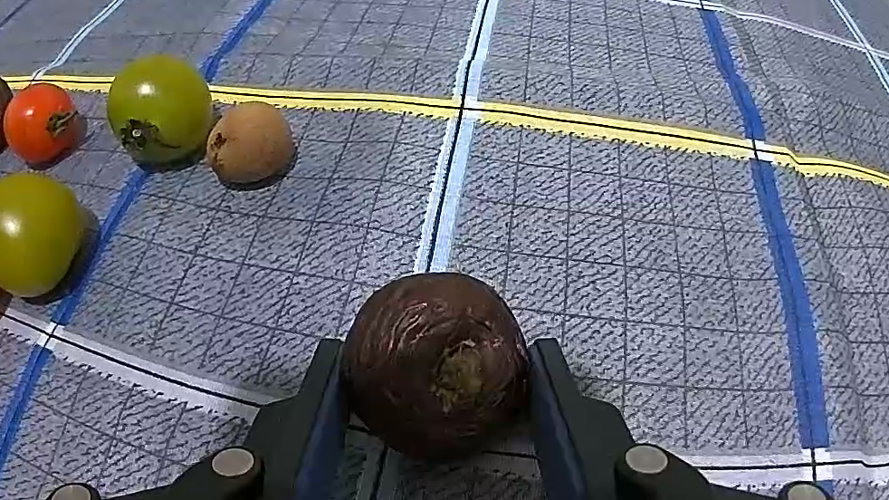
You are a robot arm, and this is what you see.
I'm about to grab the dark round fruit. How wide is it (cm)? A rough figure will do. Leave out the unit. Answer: 4
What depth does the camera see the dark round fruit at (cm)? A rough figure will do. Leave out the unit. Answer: 10
